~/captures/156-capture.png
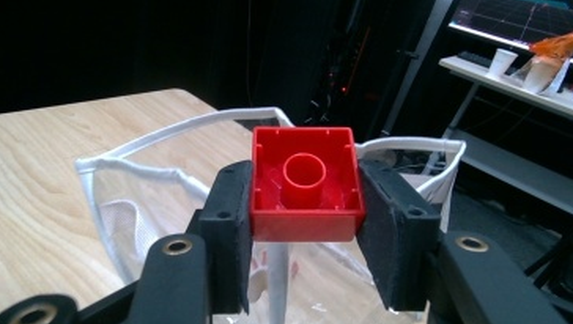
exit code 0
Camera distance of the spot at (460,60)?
From where the picture was taken, the spot at (460,60) is about 1.46 m away.
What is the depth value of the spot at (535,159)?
The range from the camera to the spot at (535,159) is 1.68 m.
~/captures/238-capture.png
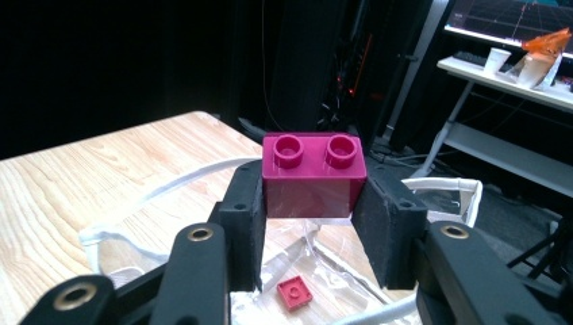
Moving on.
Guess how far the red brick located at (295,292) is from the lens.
Seen from the camera, the red brick located at (295,292) lies at a depth of 0.34 m.
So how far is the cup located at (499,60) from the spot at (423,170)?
The cup located at (499,60) and the spot at (423,170) sit about 0.74 m from each other.
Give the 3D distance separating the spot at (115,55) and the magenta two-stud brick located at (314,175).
Between the spot at (115,55) and the magenta two-stud brick located at (314,175), the distance is 1.41 m.
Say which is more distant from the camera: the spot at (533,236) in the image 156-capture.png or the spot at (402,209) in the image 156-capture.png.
Between the spot at (402,209) in the image 156-capture.png and the spot at (533,236) in the image 156-capture.png, the one that lies farther from the camera is the spot at (533,236) in the image 156-capture.png.
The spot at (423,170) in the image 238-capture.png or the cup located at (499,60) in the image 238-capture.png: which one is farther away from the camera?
Measured from the camera, the farther of the spot at (423,170) in the image 238-capture.png and the cup located at (499,60) in the image 238-capture.png is the spot at (423,170) in the image 238-capture.png.
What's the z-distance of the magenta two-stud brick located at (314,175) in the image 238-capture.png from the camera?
The range from the camera to the magenta two-stud brick located at (314,175) in the image 238-capture.png is 0.09 m.
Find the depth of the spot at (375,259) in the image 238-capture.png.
Relative to the camera, the spot at (375,259) in the image 238-capture.png sits at a depth of 0.08 m.
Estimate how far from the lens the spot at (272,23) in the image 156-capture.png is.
The picture puts the spot at (272,23) in the image 156-capture.png at a depth of 1.59 m.
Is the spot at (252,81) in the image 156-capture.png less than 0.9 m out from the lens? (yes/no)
No.
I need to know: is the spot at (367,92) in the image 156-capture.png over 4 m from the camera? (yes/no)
No.
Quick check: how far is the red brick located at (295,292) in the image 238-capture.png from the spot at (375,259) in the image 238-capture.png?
The direct distance between the red brick located at (295,292) in the image 238-capture.png and the spot at (375,259) in the image 238-capture.png works out to 0.29 m.
